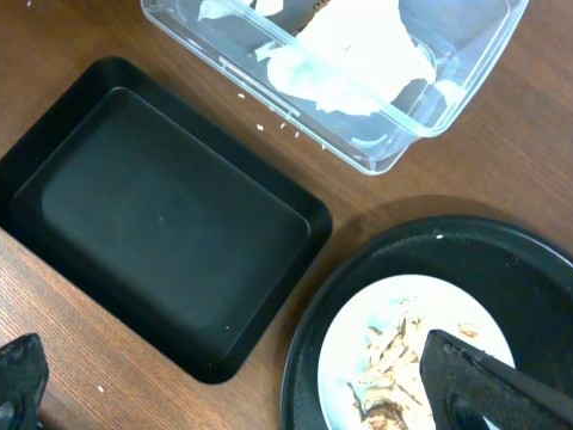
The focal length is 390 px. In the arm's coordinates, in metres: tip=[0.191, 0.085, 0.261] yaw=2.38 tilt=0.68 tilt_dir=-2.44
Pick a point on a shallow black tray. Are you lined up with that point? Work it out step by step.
Shallow black tray: at (182, 232)
Where the gripper would land if it went straight down: (208, 316)
Error right in the picture ≈ -0.028 m
Error up in the picture ≈ 0.078 m
Picture right, in the arm's axes = (cos(yaw), sin(yaw)) = (cos(2.38), sin(2.38)) = (-0.724, 0.690)
Picture up, in the arm's axes = (-sin(yaw), cos(yaw)) = (-0.690, -0.724)
Move = error right × picture right + error up × picture up = -0.028 × (-0.724, 0.690) + 0.078 × (-0.690, -0.724) = (-0.034, -0.076) m
New position = tip + move = (0.191, 0.085) + (-0.034, -0.076) = (0.157, 0.009) m
Distance to move = √((-0.034)² + (-0.076)²) = 0.083 m
Lined up (within 0.02 m)? 0.083 ≥ 0.02, so no
